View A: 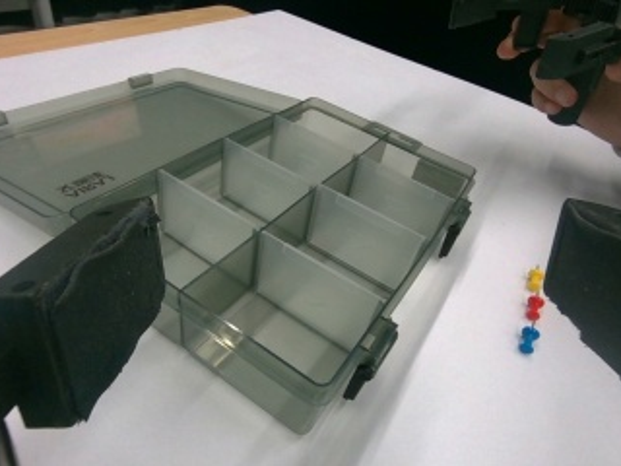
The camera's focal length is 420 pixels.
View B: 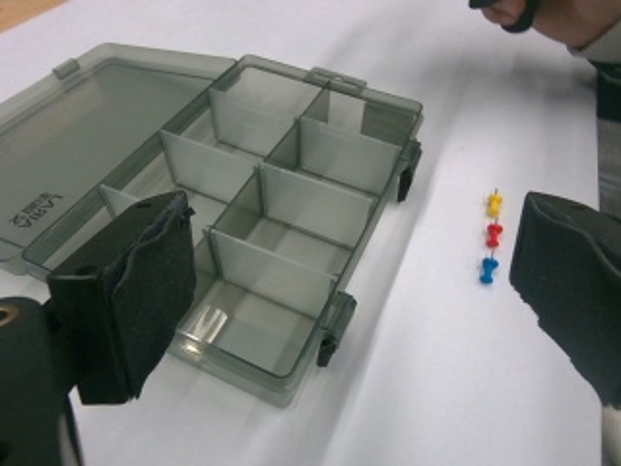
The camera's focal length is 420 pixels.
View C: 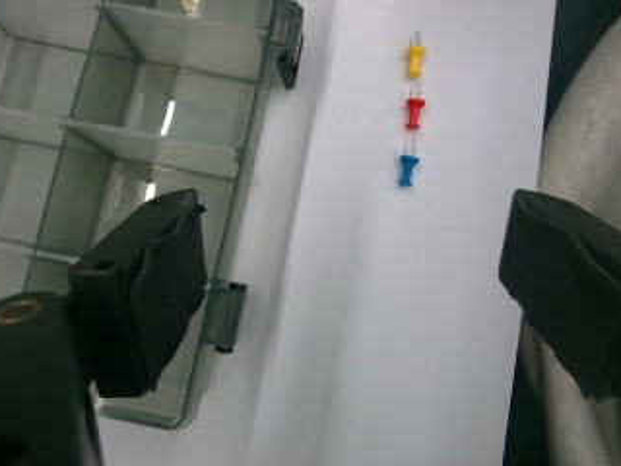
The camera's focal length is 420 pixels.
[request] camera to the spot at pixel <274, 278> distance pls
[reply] 18.9 cm
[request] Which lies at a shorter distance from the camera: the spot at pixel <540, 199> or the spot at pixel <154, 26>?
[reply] The spot at pixel <540, 199>
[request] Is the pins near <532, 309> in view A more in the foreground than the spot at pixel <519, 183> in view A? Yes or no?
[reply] Yes
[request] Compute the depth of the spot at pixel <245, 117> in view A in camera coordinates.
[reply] 35.0 cm
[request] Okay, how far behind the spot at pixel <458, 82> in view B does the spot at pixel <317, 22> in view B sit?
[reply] 6.3 cm
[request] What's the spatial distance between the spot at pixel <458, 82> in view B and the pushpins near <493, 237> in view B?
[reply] 18.2 cm
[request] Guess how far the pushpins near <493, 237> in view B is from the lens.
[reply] 24.5 cm
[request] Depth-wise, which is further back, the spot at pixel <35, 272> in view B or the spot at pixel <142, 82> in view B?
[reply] The spot at pixel <142, 82> in view B
